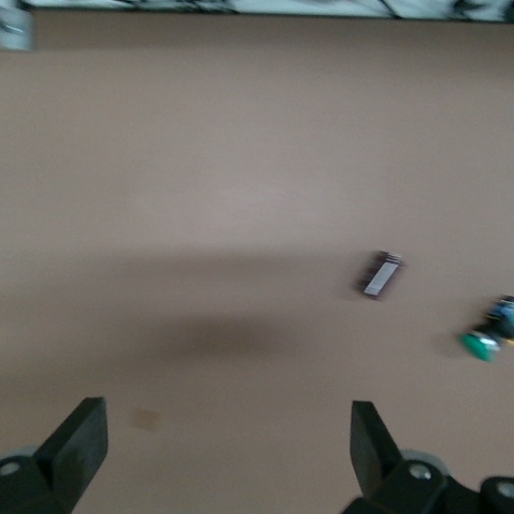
**In the direction the gripper is pointing, how far off is the dark cylinder near [381, 274] in centimetres?**
29.8 centimetres

**How much lateral travel brings the tool tip in line with the green-capped button near [494, 328] in centimetres?**
right 28.0 centimetres

**which direction should the robot hand go, and how much, to face the dark cylinder near [381, 274] straight on
Report lengths in centimetres.**
right 14.8 centimetres / up 0.6 centimetres

**Would the green-capped button near [494, 328] remain out ahead of the end effector after it moves 21 centimetres forward? Return a boolean.**
true

